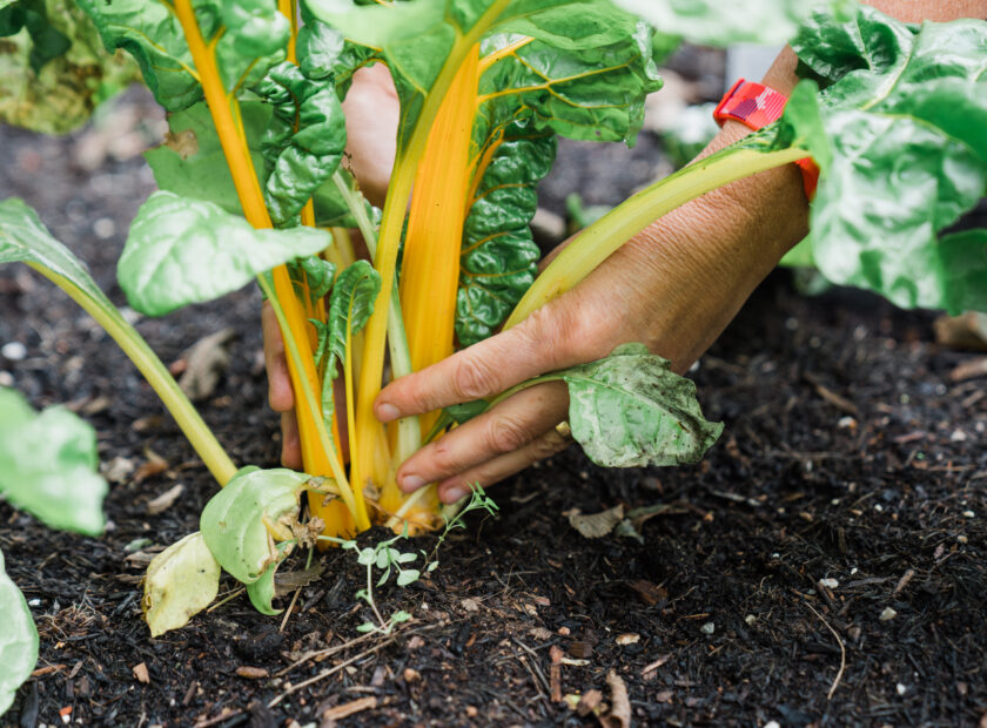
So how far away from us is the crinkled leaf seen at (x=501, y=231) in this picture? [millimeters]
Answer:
about 517 mm
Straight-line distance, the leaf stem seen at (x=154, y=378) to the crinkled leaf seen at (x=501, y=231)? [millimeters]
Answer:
about 146 mm
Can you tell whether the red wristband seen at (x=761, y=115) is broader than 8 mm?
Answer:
yes
